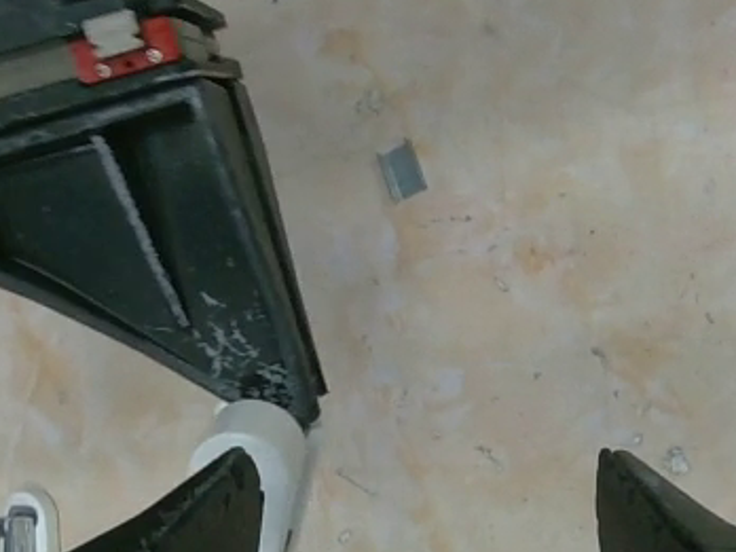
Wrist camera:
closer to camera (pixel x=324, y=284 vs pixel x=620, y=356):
pixel x=620, y=356
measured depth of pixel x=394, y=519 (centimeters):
30.7
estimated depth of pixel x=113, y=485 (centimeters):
37.2
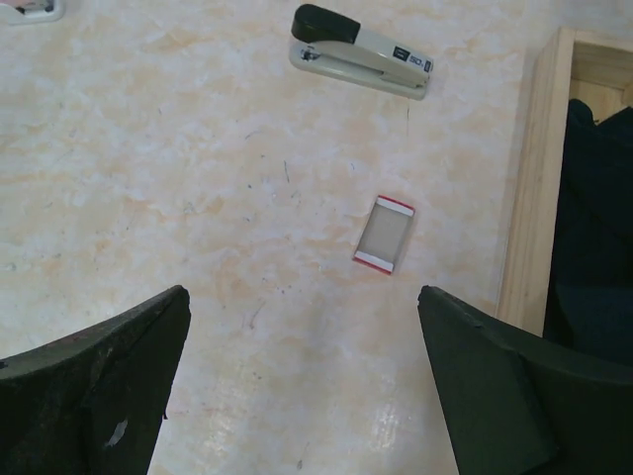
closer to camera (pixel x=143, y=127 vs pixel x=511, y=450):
pixel x=511, y=450
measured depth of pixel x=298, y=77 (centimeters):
41.7
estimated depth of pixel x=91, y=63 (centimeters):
42.3
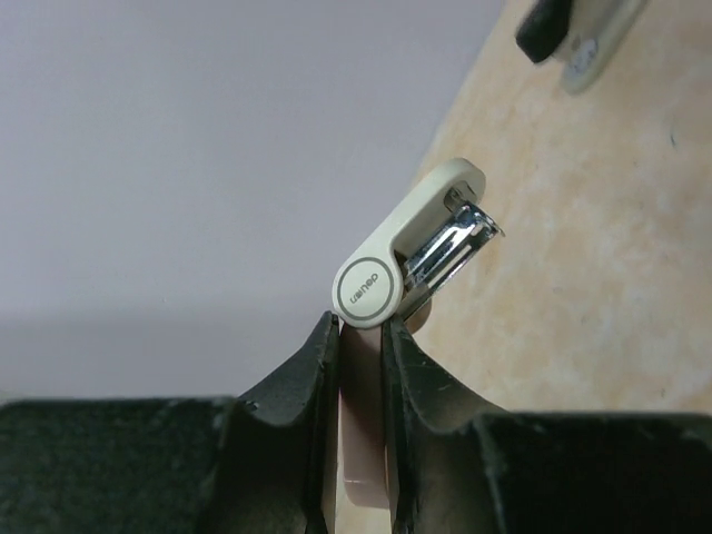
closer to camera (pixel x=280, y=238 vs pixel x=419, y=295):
pixel x=419, y=295
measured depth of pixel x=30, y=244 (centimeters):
57.1
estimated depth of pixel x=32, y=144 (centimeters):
51.1
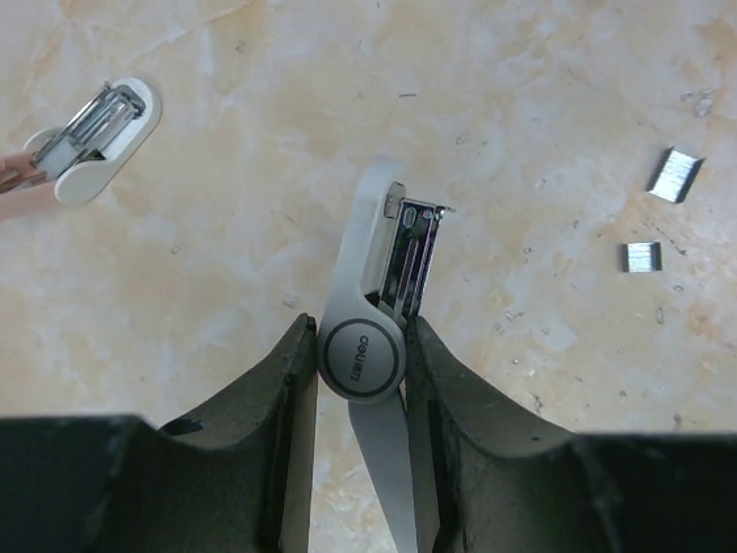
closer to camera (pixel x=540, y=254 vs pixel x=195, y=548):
pixel x=195, y=548
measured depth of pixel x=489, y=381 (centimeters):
21.8
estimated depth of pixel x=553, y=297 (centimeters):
21.4
